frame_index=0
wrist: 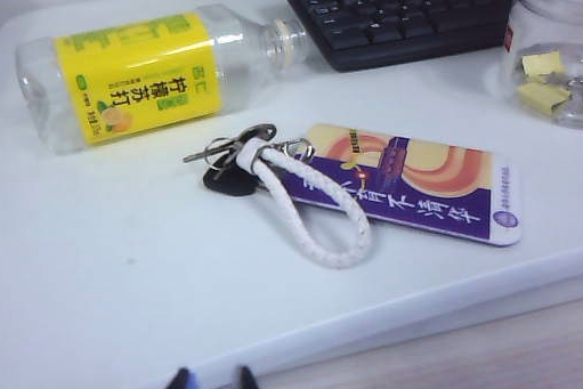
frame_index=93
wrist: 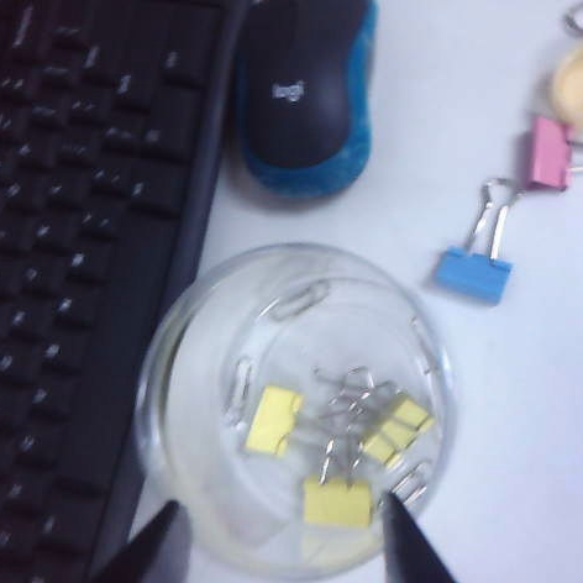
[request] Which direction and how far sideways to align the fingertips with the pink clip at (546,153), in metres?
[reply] 0.09 meters to the right
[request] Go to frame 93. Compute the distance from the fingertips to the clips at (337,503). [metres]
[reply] Roughly 0.13 meters
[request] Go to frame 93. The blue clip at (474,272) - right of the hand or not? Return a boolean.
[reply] True
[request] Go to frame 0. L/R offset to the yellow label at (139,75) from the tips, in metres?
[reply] 0.06 meters to the left
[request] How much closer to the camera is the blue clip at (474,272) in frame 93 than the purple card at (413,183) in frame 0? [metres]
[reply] 0.04 meters
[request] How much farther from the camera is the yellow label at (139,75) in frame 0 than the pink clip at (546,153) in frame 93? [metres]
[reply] 0.08 meters
